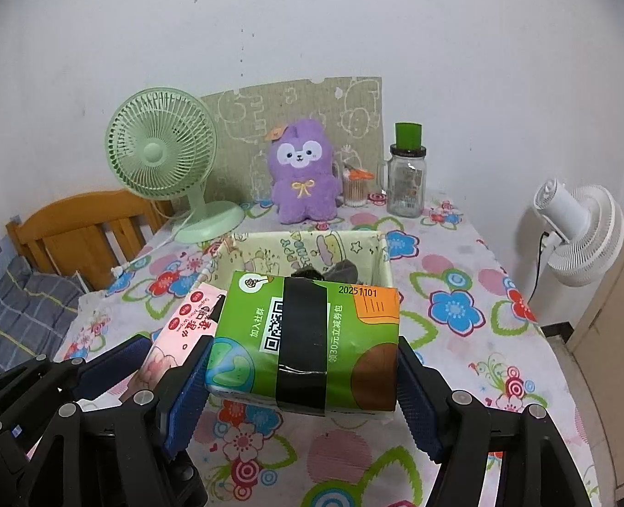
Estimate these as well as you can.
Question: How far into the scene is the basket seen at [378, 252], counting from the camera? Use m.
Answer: The camera is 0.312 m from the basket seen at [378, 252].

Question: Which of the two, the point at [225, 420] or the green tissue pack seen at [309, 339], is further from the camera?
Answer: That's the point at [225, 420].

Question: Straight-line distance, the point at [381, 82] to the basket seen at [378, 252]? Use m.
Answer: Around 0.445 m.

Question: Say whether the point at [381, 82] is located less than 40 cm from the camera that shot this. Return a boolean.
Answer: False

